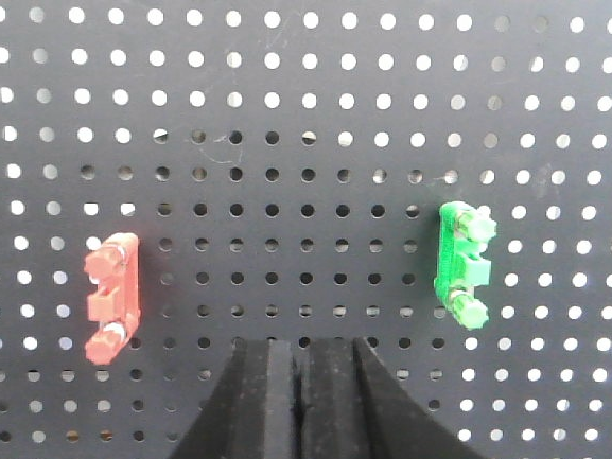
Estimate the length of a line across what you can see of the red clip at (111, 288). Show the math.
Real size ≈ 5.2 cm
Edge pixels: (111, 235), (113, 359)
Size in pixels = √((113 − 111)² + (359 − 235)²) = 124 px
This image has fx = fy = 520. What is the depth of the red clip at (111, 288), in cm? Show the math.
Depth = focal length × real size ÷ size in pixels = 520 × 5.2 ÷ 124 = 21.8 cm
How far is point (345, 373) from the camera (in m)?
0.101
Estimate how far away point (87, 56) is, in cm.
22.4
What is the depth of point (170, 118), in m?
0.231
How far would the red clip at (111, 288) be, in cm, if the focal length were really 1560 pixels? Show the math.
Depth = focal length × real size ÷ size in pixels = 1560 × 5.2 ÷ 124 = 65.4 cm
